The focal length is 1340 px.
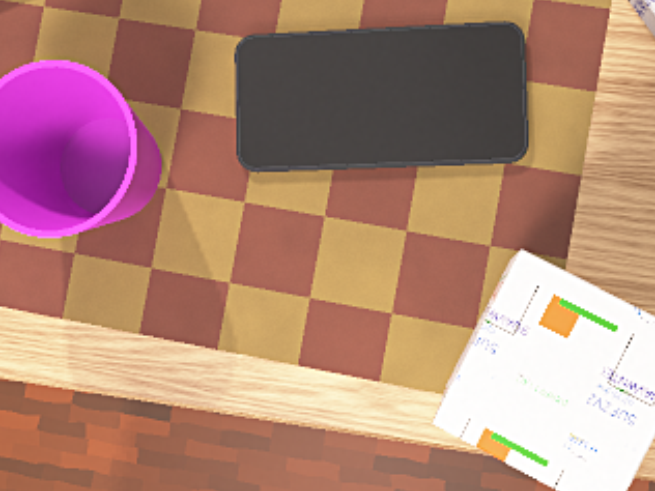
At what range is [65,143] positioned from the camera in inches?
27.02

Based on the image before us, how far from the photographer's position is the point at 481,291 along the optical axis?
0.665m

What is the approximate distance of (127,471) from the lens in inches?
62.38

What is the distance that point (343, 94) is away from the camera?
66.8cm

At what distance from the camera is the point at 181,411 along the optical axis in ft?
5.181

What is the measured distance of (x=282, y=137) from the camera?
670 millimetres
